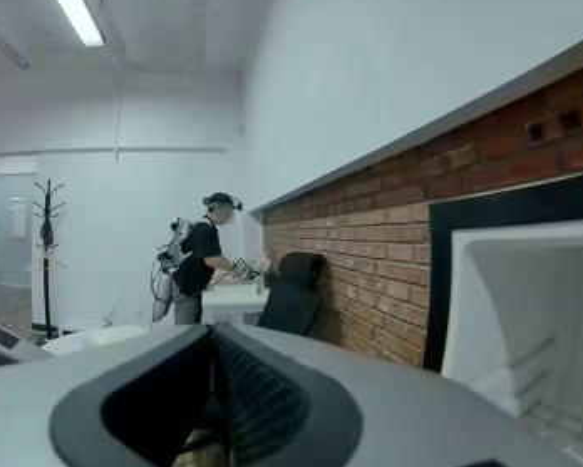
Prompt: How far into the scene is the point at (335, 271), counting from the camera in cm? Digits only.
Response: 122

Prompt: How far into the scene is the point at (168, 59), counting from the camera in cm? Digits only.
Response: 224

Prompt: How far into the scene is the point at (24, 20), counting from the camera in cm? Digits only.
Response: 106

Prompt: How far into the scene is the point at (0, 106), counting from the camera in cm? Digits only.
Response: 158

